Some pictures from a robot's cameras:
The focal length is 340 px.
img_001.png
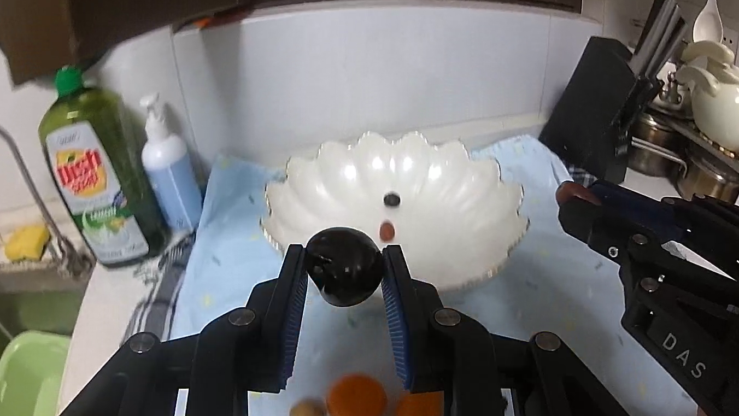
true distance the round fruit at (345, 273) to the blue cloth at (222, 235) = 337 millimetres
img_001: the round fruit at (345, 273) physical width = 26 millimetres
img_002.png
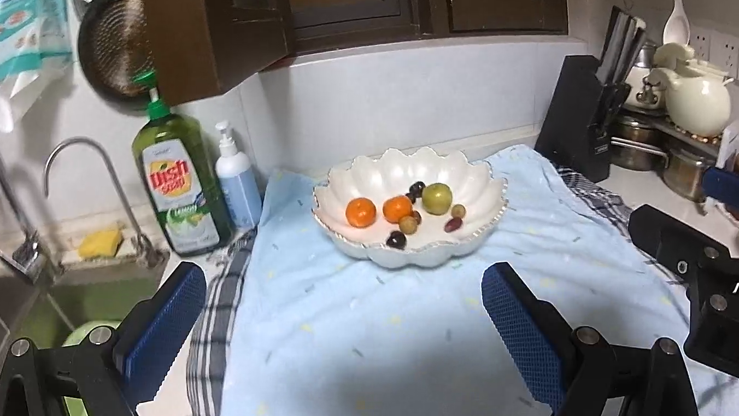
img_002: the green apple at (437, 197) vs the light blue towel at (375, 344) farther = The green apple
